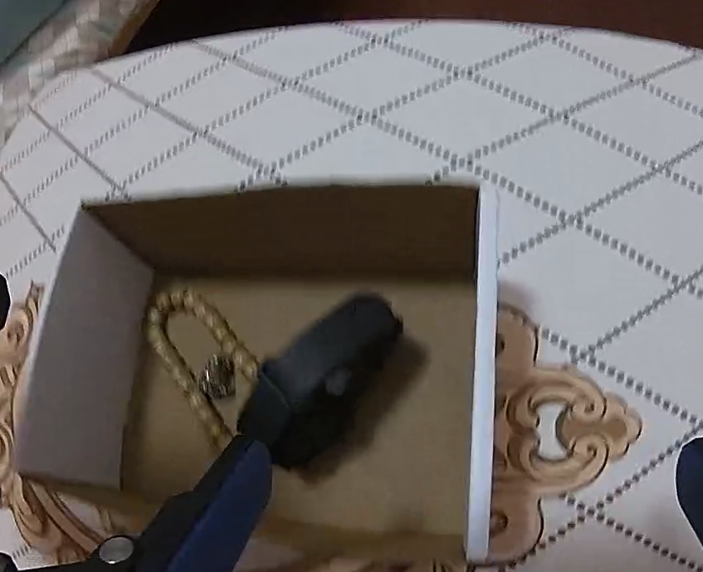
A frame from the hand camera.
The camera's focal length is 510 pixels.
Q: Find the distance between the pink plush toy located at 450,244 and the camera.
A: no pink plush toy visible
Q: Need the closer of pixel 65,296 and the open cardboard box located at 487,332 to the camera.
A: the open cardboard box located at 487,332
